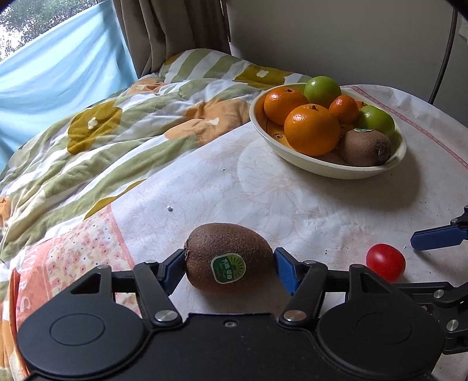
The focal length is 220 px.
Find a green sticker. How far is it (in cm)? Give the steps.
Location: (228, 268)
Endpoints: (212, 272), (244, 263)
Apparent span = sqrt((244 - 212)**2 + (272 - 263)**2) = 33 px
Physical span ~ 2.0 cm
Distance from the camera = focal length * physical span / apparent span = 220 * 2.0 / 33 = 13.3 cm
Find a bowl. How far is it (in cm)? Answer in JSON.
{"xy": [285, 151], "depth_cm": 19.2}
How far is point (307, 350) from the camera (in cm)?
4.7
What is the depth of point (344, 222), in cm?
17.8
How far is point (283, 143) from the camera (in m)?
0.24
